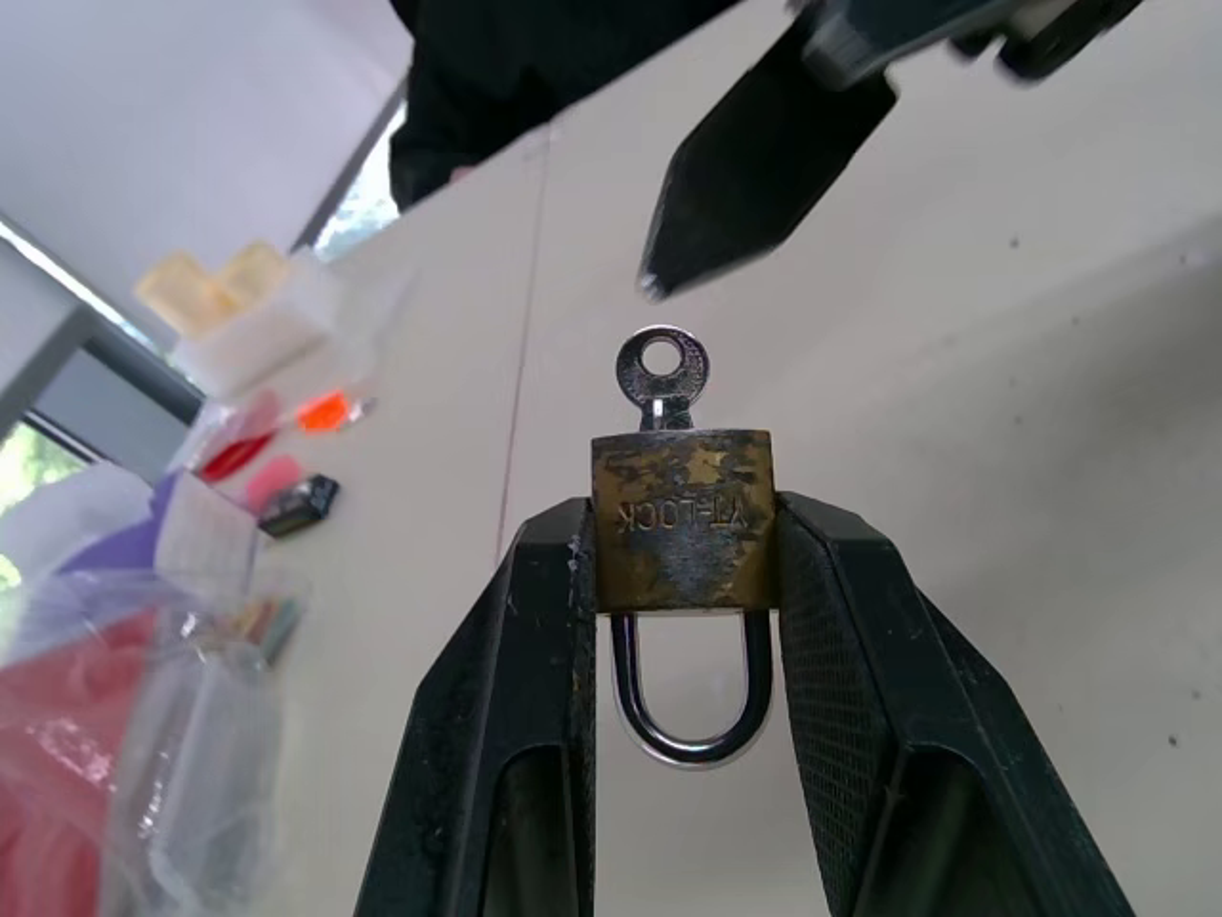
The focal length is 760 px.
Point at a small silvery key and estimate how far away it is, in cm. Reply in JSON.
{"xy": [657, 373], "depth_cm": 10.5}
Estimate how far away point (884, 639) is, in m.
0.066
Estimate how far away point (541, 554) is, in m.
0.078
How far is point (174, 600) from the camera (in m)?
0.349
